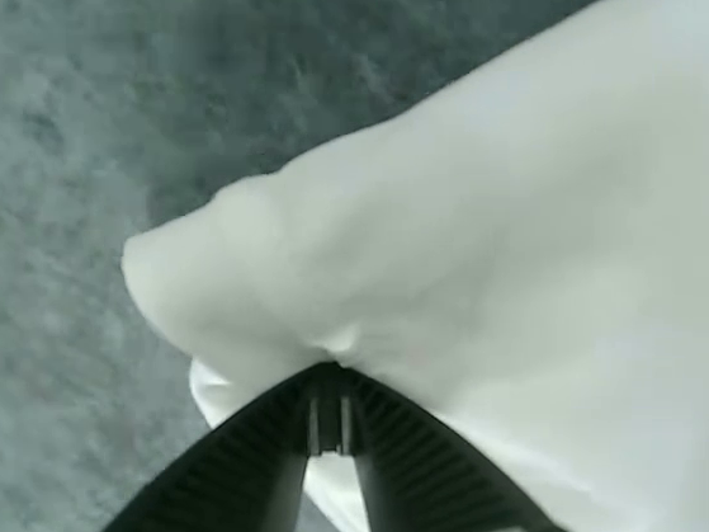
* **estimated depth of the white shirt at (495, 253):** 4 inches
* **depth to the surface at (680, 139):** 4 inches
* **lens-to-surface at (440, 295) distance:** 4 inches
* **camera-to-surface at (547, 187) distance:** 4 inches
* **the surface at (351, 208) distance from lens:** 4 inches
